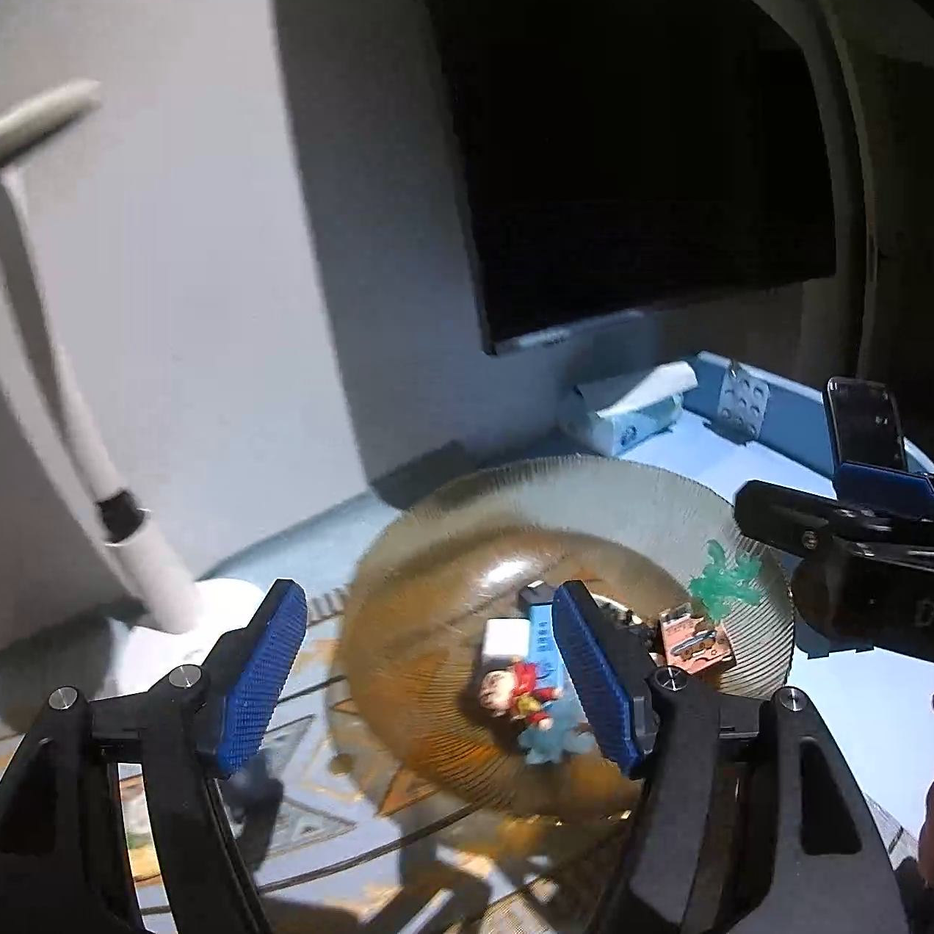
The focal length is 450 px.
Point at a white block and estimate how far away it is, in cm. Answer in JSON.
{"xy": [504, 634], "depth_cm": 26.5}
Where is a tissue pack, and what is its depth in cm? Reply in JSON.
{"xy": [628, 413], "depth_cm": 44.0}
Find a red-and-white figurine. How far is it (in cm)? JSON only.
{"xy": [515, 689], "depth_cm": 21.9}
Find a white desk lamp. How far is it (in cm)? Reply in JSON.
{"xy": [136, 538], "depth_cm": 27.4}
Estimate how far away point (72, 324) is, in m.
0.257
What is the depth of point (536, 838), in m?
0.172
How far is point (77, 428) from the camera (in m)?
0.235
